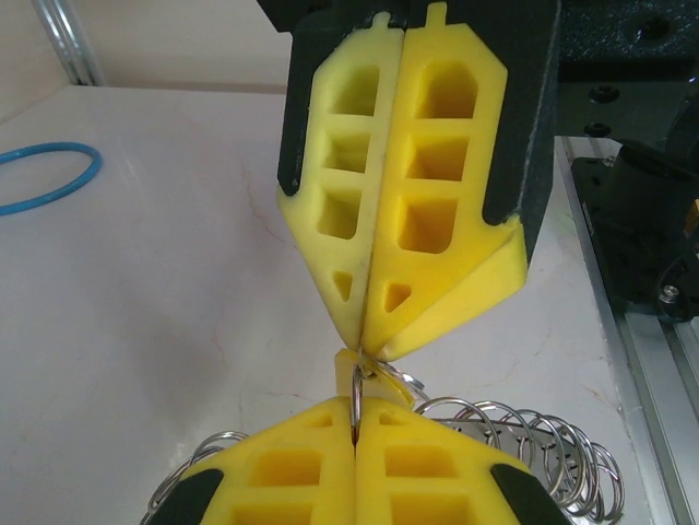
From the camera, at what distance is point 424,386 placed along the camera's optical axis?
0.26m

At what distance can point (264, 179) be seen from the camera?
44.5 cm

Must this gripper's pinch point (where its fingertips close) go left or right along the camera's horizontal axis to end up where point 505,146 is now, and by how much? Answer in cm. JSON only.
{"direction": "right", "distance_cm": 2.4}

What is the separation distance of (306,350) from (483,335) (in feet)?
0.40

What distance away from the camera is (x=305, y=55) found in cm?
8.8

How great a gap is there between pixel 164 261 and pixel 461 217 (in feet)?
1.10

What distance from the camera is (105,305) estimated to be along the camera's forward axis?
327 millimetres

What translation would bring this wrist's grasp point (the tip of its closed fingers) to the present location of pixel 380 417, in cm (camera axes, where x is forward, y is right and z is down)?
(-1.2, 0.4, -0.5)

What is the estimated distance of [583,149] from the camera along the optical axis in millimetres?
465

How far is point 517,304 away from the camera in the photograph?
31.2 centimetres

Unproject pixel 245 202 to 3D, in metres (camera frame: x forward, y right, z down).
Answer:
(0.417, -0.102, -0.057)

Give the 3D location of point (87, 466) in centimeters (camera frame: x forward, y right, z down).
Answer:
(23.9, -14.8, 11.5)

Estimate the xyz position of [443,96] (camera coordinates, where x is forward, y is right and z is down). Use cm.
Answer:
(7.9, 1.7, -3.1)

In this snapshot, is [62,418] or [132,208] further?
[132,208]

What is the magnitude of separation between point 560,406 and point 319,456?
0.755 ft

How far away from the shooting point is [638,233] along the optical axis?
0.34m

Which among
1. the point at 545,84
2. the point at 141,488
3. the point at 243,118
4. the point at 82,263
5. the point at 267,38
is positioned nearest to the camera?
the point at 545,84

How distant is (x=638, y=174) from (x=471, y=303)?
0.31 m

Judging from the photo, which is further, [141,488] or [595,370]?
[595,370]

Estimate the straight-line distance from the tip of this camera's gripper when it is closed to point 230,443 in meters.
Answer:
0.18

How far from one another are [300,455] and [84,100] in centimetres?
72.0

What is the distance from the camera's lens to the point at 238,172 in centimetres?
45.8

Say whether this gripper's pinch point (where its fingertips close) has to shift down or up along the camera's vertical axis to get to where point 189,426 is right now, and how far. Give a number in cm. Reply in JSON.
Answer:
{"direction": "down", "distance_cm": 6.3}

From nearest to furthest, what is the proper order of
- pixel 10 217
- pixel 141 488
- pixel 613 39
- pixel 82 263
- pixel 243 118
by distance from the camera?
1. pixel 613 39
2. pixel 141 488
3. pixel 82 263
4. pixel 10 217
5. pixel 243 118

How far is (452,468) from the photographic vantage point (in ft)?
0.22

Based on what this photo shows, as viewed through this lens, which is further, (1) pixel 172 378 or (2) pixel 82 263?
(2) pixel 82 263

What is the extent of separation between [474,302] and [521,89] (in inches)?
1.56
